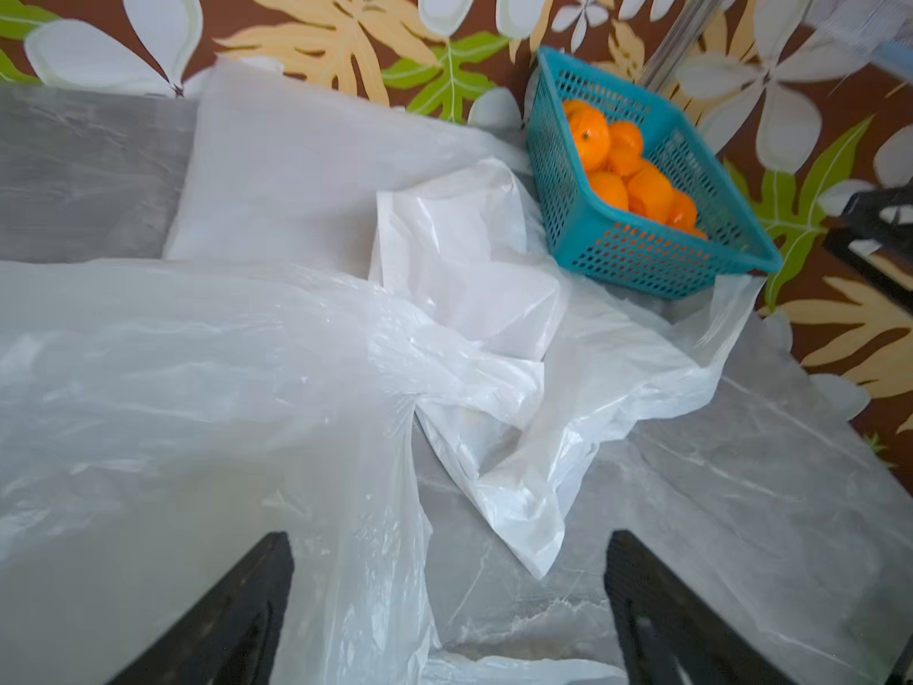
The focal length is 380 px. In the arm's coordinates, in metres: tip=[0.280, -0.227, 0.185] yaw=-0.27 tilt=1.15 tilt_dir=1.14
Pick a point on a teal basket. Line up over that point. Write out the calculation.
Teal basket: pixel (606, 244)
Where the gripper would land: (357, 606)
Error right in the image: about 0.209 m
Error up in the image: about 0.301 m
Image right, in the arm's axes = (cos(yaw), sin(yaw)) = (cos(-0.27), sin(-0.27)) = (0.964, -0.267)
Image up, in the arm's axes = (-sin(yaw), cos(yaw)) = (0.267, 0.964)
Move = error right * image right + error up * image up = 0.209 * (0.964, -0.267) + 0.301 * (0.267, 0.964) = (0.282, 0.234) m
Target = tip + move = (0.280, -0.227) + (0.282, 0.234) = (0.562, 0.007) m
Distance to move = sqrt(0.282^2 + 0.234^2) = 0.366 m
Lined up before moving (within 0.02 m)? 0.366 >= 0.02, so no
